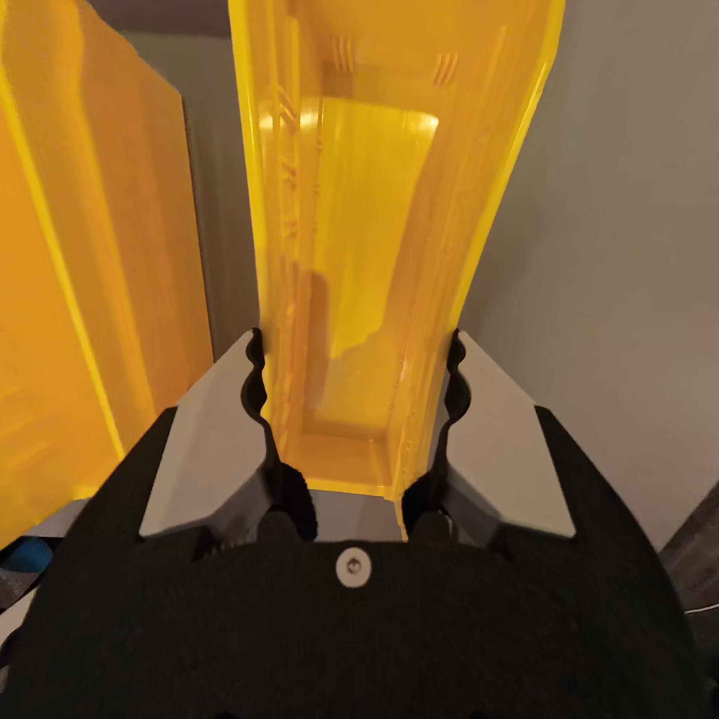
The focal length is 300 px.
depth of point (488, 97)
(Unit: m) Digits only. 0.128
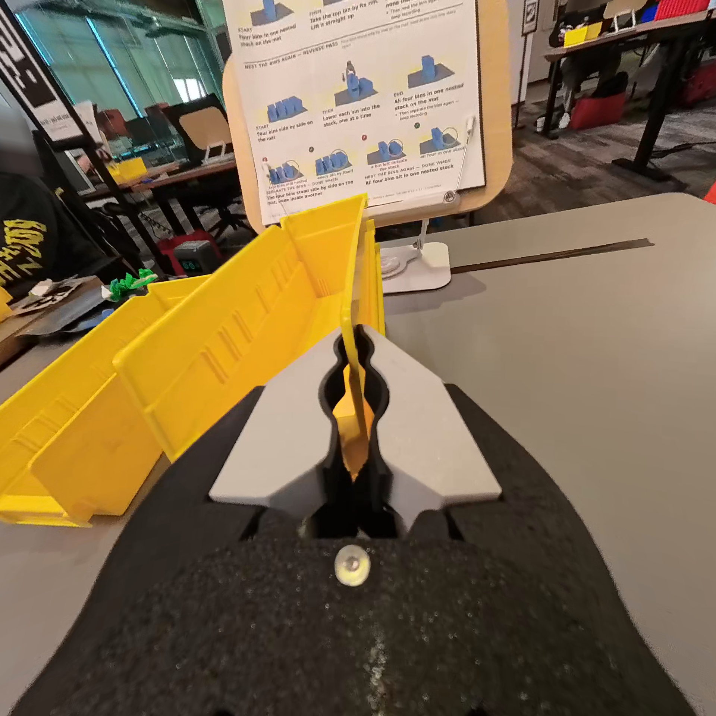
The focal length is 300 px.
depth of point (678, 397)
(Unit: m) Digits only. 0.254
